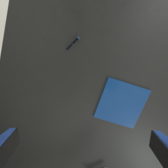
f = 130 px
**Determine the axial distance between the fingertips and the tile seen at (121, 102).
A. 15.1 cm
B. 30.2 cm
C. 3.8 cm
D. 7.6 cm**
D

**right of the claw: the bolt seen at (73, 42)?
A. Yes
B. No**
B

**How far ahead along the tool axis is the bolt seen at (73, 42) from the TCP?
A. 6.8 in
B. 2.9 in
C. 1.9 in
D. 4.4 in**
B

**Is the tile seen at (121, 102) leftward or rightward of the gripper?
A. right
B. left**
A

